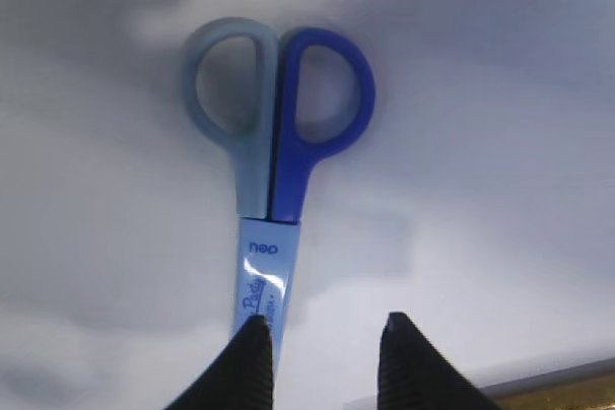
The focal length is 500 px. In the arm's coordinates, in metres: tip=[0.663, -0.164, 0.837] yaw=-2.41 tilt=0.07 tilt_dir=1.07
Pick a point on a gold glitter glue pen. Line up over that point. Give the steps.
Gold glitter glue pen: pixel (547, 401)
Where the gripper would land: (326, 250)
Gap right in the picture ≈ 0.073 m
Gap up in the picture ≈ -0.048 m
Picture right, in the arm's axes = (cos(yaw), sin(yaw)) = (cos(-2.41), sin(-2.41)) = (-0.744, -0.668)
Picture up, in the arm's axes = (-sin(yaw), cos(yaw)) = (0.668, -0.744)
Move = gap right × picture right + gap up × picture up = 0.073 × (-0.744, -0.668) + (-0.048) × (0.668, -0.744) = (-0.086, -0.013) m
Target = tip + move = (0.663, -0.164) + (-0.086, -0.013) = (0.577, -0.177) m
Distance to move = √((-0.086)² + (-0.013)²) = 0.087 m
Lined up before the move (within 0.02 m)? 0.087 ≥ 0.02, so no
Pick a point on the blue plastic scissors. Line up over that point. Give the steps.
Blue plastic scissors: pixel (272, 152)
Where the gripper would land: (326, 250)
Gap right in the picture ≈ -0.017 m
Gap up in the picture ≈ 0.031 m
Picture right, in the arm's axes = (cos(yaw), sin(yaw)) = (cos(-2.41), sin(-2.41)) = (-0.744, -0.668)
Picture up, in the arm's axes = (-sin(yaw), cos(yaw)) = (0.668, -0.744)
Move = gap right × picture right + gap up × picture up = -0.017 × (-0.744, -0.668) + 0.031 × (0.668, -0.744) = (0.033, -0.012) m
Target = tip + move = (0.663, -0.164) + (0.033, -0.012) = (0.696, -0.176) m
Distance to move = √(0.033² + (-0.012)²) = 0.035 m
Lined up before the move (within 0.02 m)? 0.035 ≥ 0.02, so no
